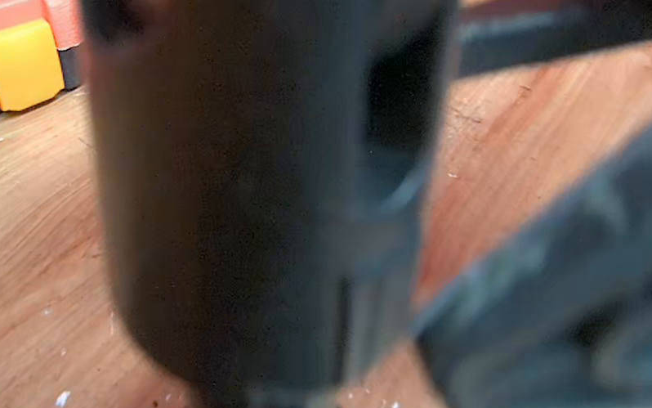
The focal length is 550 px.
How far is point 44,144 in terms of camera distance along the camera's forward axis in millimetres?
263

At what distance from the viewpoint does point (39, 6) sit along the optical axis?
0.26 meters

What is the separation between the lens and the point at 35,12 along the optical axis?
257 mm

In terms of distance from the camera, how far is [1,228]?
22.3 centimetres

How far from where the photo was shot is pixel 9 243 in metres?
0.22

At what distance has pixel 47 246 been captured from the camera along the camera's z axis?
0.719 feet

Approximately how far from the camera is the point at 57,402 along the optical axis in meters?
0.18

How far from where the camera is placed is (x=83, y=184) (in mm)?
245

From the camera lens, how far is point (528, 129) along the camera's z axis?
30.3cm
